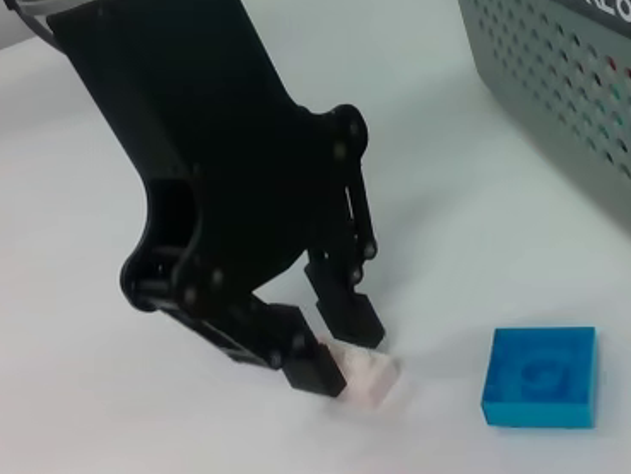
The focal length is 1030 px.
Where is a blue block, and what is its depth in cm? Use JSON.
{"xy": [542, 368], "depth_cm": 31.2}
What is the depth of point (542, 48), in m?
0.353
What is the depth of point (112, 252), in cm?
43.7
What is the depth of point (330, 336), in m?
0.356
